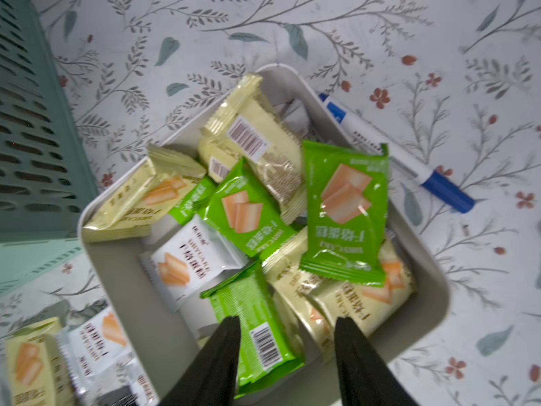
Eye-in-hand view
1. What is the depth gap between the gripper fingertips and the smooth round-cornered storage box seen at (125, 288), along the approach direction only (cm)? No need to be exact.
6
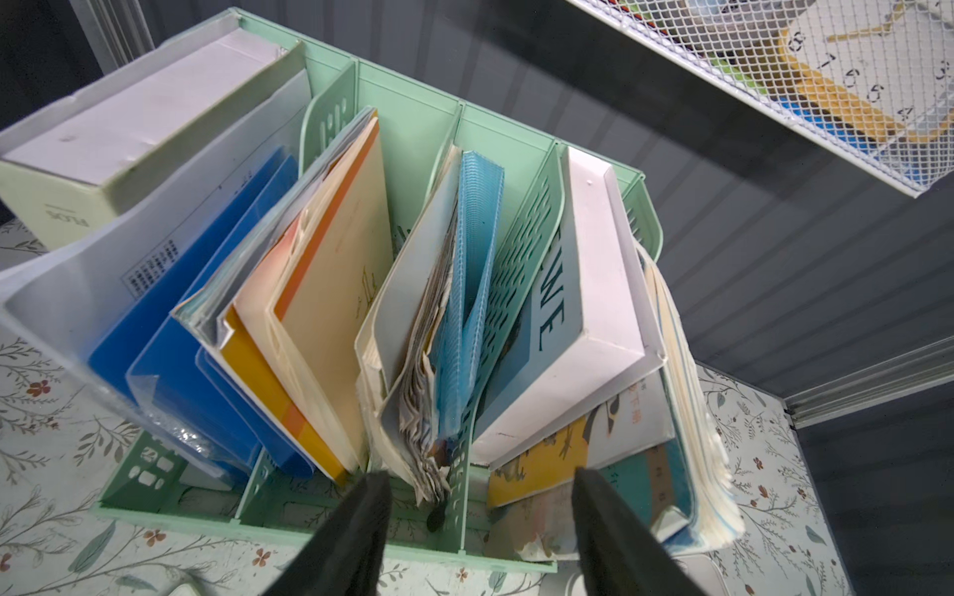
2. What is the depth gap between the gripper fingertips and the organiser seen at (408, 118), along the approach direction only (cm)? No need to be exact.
23
